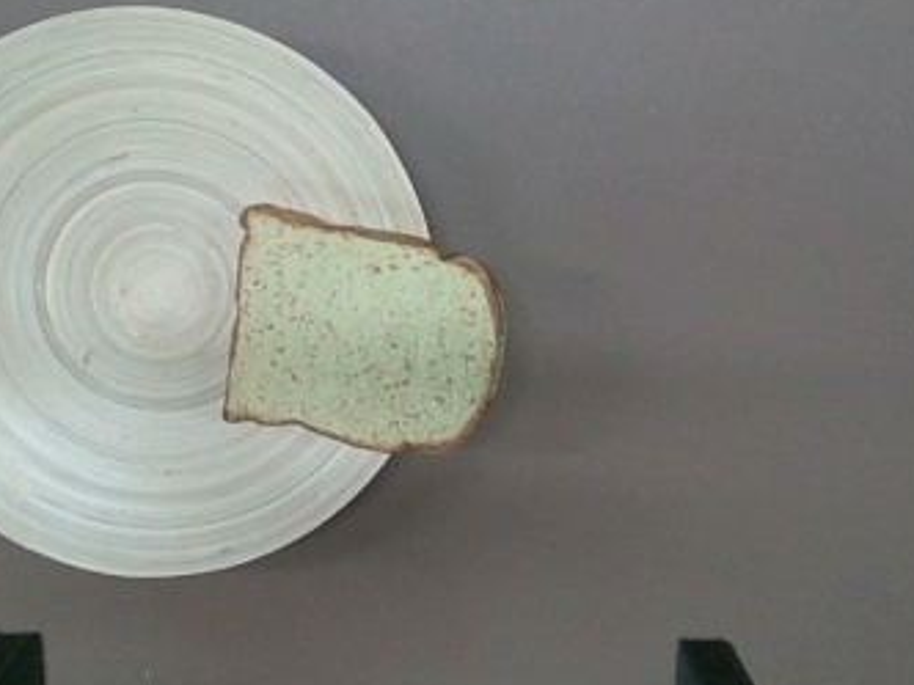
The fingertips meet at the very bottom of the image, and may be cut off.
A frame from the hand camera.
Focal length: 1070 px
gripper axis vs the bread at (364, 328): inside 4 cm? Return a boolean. True
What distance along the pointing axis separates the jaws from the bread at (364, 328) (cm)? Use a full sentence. For the fingertips to be even with the bread at (364, 328), the arm must advance 37.7 cm.
